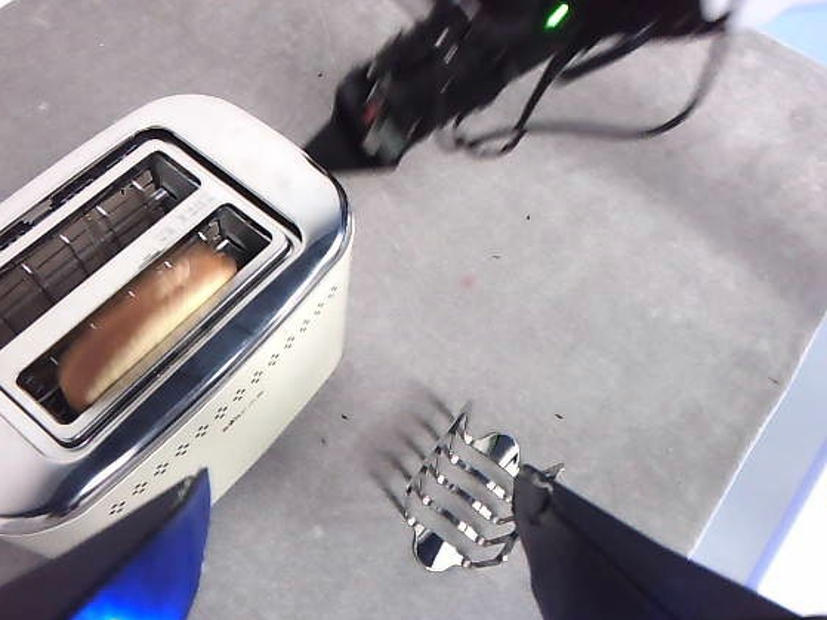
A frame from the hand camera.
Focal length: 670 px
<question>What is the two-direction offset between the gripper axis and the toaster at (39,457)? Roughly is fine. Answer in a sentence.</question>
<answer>To center the toaster at (39,457) on the tool axis, the gripper moves 15cm to the left and 8cm down.</answer>
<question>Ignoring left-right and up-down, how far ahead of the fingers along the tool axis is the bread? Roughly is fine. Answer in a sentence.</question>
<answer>The bread lies ahead of the gripper tips, along the gripper axis, by 19cm.</answer>
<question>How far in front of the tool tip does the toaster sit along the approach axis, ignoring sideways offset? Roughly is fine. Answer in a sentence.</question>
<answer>Along where the gripper points, the separation between its tips and the toaster is 15cm.</answer>
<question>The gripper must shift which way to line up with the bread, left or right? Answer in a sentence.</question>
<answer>The lateral correction needed for the bread is to the left.</answer>
